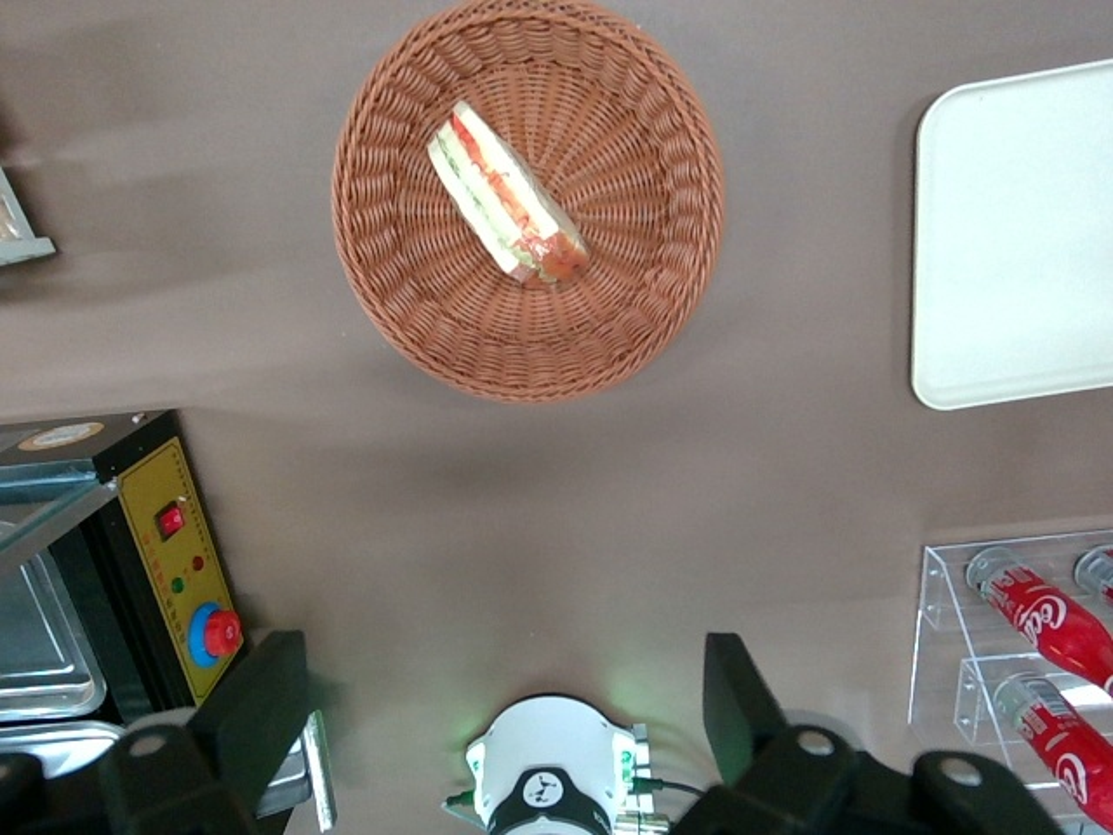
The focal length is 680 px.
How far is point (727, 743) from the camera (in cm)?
12.5
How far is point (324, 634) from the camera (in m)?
0.709
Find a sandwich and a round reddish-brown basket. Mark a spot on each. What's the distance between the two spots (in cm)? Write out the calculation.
Sandwich: pixel (527, 233), depth ~ 44.0 cm
Round reddish-brown basket: pixel (588, 100), depth ~ 51.3 cm
Gap in the image plane ~ 13.1 cm
Depth gap = 51.3 - 44.0 = 7.3 cm
Total distance = sqrt(gap in the image plane**2 + depth gap**2) = sqrt(13.1**2 + 7.3**2) = 15.0 cm
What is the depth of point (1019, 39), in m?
0.508
